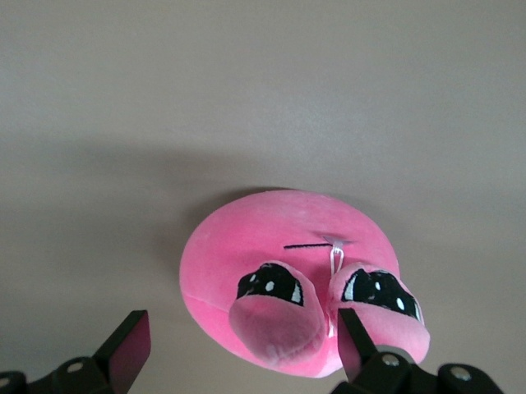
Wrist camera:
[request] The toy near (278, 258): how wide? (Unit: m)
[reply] roughly 0.170 metres
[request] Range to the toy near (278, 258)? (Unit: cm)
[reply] It's roughly 21.9 centimetres from the lens.
